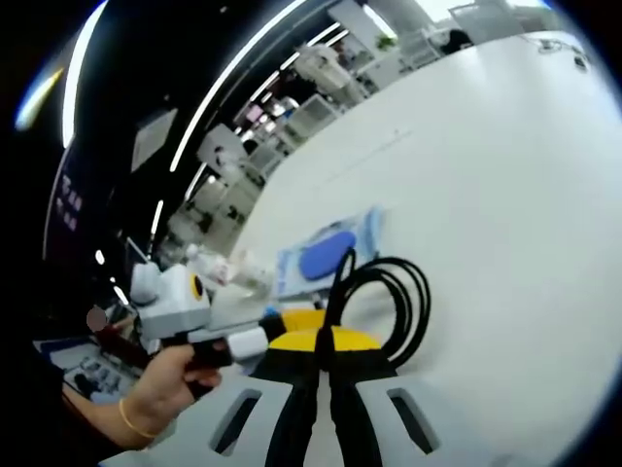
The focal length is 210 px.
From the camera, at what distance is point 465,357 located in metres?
0.117

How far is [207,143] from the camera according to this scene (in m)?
3.966

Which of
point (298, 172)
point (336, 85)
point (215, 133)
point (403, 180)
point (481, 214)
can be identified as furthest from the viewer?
point (215, 133)

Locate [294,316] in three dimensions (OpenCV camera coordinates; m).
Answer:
(-0.023, 0.069, 0.167)

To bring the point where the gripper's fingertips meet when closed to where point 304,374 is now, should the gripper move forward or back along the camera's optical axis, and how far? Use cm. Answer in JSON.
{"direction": "back", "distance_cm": 6.2}

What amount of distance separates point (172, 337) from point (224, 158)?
366.4 cm

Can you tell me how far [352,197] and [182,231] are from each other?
5321 mm

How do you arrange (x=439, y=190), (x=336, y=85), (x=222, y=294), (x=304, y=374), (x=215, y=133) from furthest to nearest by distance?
(x=215, y=133), (x=336, y=85), (x=222, y=294), (x=439, y=190), (x=304, y=374)

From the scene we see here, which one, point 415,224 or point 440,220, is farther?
point 415,224

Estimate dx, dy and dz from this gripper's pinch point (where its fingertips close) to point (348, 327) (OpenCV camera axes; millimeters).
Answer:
(20, 49, 94)

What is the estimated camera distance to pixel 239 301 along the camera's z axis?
46.7 centimetres

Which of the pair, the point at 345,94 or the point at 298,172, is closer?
the point at 298,172

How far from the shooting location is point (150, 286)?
128 millimetres

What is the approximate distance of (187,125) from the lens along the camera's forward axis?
3.186 metres

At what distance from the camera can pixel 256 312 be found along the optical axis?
38.1 cm

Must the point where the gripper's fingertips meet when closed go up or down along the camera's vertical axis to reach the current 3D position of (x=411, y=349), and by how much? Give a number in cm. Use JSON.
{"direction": "down", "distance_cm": 3.7}

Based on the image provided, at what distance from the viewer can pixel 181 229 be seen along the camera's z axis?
4320 millimetres

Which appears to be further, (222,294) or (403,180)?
(222,294)

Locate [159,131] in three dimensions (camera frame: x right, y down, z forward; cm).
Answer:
(-246.4, -160.2, 209.8)

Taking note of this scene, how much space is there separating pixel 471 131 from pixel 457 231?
20.2 cm

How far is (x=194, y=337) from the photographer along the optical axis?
0.131 metres

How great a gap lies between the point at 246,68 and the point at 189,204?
12.029 feet

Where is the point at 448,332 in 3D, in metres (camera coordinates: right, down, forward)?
(0.111, 0.083, 0.141)

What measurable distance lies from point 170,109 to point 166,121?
0.662 feet

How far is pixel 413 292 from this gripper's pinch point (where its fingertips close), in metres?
0.104

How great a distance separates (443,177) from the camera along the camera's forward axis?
0.802ft

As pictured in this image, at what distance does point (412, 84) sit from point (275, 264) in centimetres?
75.9
